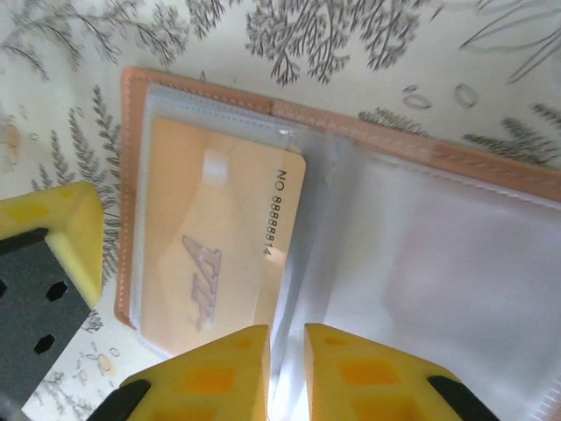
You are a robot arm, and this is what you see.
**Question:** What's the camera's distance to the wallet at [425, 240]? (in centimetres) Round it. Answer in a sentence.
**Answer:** The photo places the wallet at [425, 240] at a depth of 9 centimeters.

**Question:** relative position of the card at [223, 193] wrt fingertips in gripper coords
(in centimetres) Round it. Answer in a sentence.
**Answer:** I can touch the card at [223, 193] with my fingertips by moving 2 centimeters to the left, 3 centimeters up and 2 centimeters forward.

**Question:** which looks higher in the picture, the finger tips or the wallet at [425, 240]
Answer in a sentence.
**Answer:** The wallet at [425, 240] is higher in the picture.

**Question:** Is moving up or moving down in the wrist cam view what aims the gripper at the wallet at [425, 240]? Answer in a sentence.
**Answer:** To aim directly at the wallet at [425, 240], the end effector must shift, in its own camera frame, up.

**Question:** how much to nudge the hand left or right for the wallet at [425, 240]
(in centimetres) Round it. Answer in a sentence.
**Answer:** The lateral offset of the wallet at [425, 240] from the gripper fingertips is 4 centimeters to the right.

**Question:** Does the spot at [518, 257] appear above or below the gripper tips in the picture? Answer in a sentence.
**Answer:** The spot at [518, 257] appears above the gripper tips in the picture.

